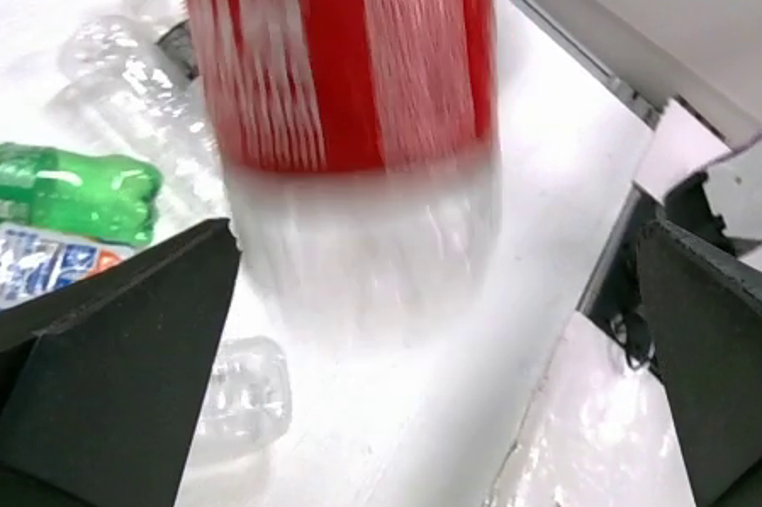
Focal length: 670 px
(1) lateral delta fingertips to the green bottle
Roughly is fine. Spell it out.
Solution: left by nine inches
(2) Looking at this photo, what's the depth of the green bottle? Roughly is fine. Spell it out.
Solution: sixteen inches
